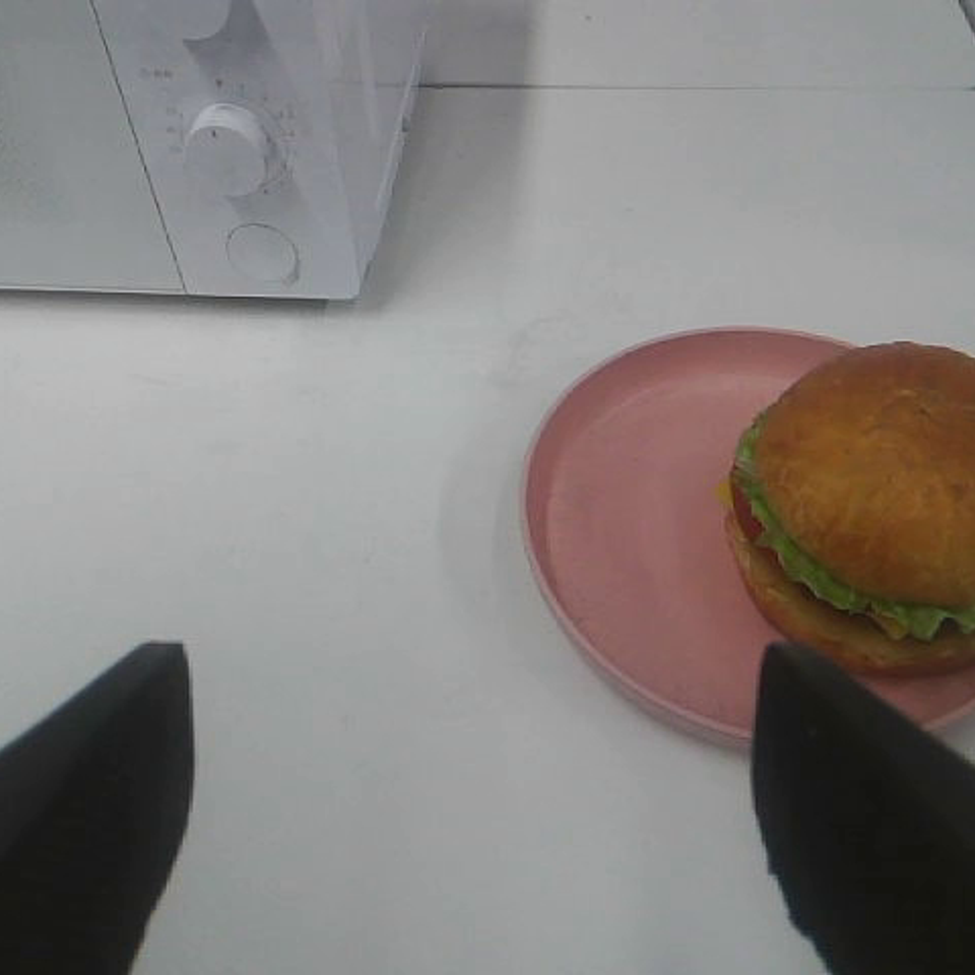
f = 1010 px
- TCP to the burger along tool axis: 197mm
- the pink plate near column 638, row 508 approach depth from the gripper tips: 298mm
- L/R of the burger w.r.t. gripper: right
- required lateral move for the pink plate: right
